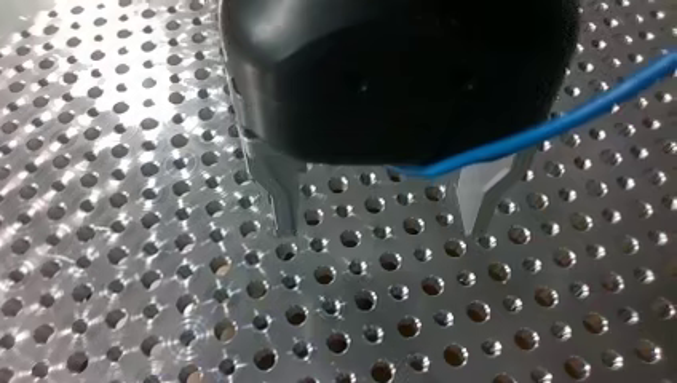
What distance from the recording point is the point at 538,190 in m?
0.219

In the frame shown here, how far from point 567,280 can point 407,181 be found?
79 millimetres

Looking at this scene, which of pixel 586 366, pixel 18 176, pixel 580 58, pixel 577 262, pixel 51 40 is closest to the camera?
pixel 586 366

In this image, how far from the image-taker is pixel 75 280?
0.205 metres

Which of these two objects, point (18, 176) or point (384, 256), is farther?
point (18, 176)

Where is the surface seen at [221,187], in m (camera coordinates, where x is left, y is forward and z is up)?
(0.057, 0.226, 0.009)

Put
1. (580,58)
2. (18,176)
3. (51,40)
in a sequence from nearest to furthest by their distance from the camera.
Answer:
(18,176) < (580,58) < (51,40)

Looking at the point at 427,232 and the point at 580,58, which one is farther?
the point at 580,58

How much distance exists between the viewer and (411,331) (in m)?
0.193

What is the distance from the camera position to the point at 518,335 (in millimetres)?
189

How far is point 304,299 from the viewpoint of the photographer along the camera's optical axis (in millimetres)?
198

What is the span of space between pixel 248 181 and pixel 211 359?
0.082m

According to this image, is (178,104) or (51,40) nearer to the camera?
(178,104)

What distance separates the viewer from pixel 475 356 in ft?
0.605

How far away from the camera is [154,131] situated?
0.799 ft

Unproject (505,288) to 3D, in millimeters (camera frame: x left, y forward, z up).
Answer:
(-65, 197, -33)

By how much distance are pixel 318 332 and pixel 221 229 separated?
64mm

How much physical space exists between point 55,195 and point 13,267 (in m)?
0.037

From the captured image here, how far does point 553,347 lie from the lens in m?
0.185

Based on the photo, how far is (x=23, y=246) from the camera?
214mm

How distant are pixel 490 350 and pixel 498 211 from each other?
61mm

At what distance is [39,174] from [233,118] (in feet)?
0.313

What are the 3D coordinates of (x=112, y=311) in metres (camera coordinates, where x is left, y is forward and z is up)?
(0.094, 0.198, -0.043)
